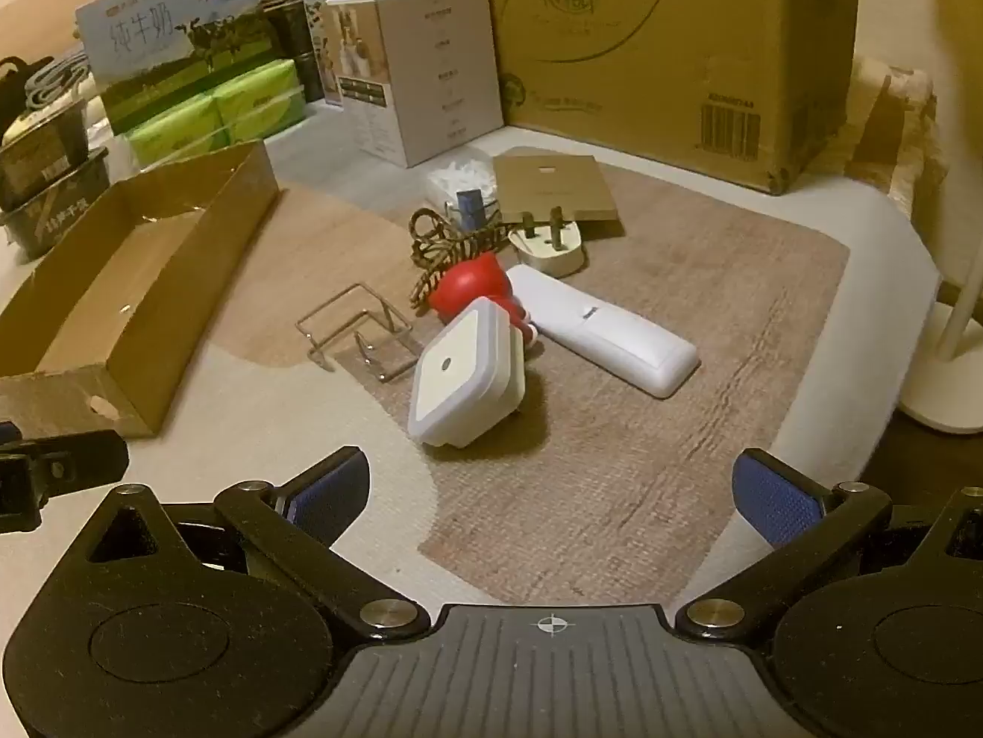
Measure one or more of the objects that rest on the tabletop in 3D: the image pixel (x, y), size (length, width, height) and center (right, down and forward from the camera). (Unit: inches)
1. white plastic container: [470, 377], [2.4, 2.2, 2.1], [-0.5, 0.3, 11.1] in

